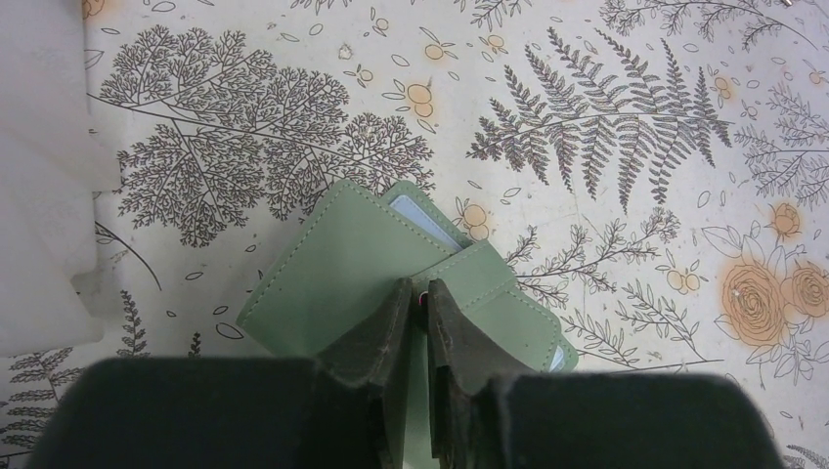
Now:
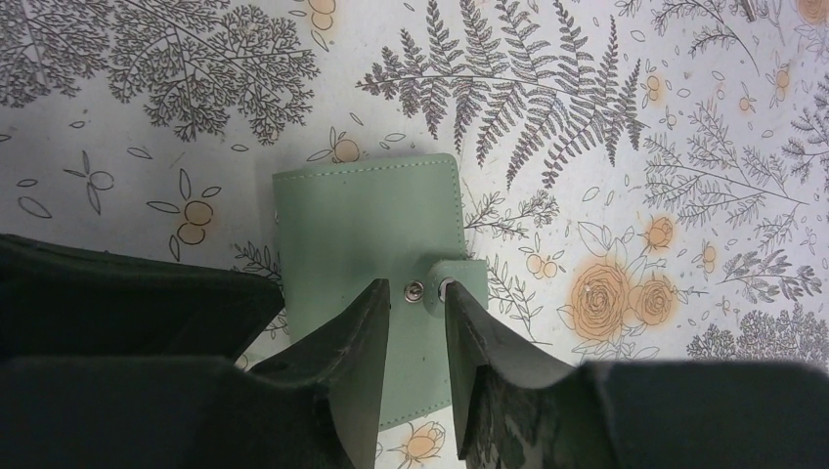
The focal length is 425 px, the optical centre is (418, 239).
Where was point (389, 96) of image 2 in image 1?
[496, 157]
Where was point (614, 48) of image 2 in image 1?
[674, 64]
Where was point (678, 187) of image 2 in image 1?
[785, 170]
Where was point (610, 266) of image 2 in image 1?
[750, 264]
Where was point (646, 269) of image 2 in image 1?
[787, 259]
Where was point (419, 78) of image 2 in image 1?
[517, 135]
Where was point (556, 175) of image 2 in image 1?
[665, 189]
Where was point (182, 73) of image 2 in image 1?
[323, 183]
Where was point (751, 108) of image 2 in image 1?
[823, 80]
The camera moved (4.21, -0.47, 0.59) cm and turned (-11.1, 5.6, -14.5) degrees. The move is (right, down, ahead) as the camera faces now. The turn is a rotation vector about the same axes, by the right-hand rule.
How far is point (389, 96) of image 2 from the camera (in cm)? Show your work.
Match in image 1: (496, 157)
Lens distortion: small
Without the rotation = (496, 157) rotated by (11.1, -5.6, 14.5) degrees = (486, 88)
Shift in x = 486 - 389 = 97 px
Pixels from centre = 486 - 418 = 68 px
Depth = (focal length * move right - pixels from centre * move ahead) / shift = (425 * 4.21 - 68 * 0.59) / 97 = (1789.25 - 40.12) / 97 = 1749.13 / 97 = 18.0 cm
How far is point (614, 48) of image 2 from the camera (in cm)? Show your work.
Match in image 1: (674, 64)
Lens distortion: small
Without the rotation = (674, 64) rotated by (11.1, -5.6, 14.5) degrees = (686, 43)
Shift in x = 686 - 614 = 72 px
Pixels from centre = 686 - 418 = 268 px
Depth = (focal length * move right - pixels from centre * move ahead) / shift = (425 * 4.21 - 268 * 0.59) / 72 = (1789.25 - 158.12) / 72 = 1631.13 / 72 = 22.7 cm
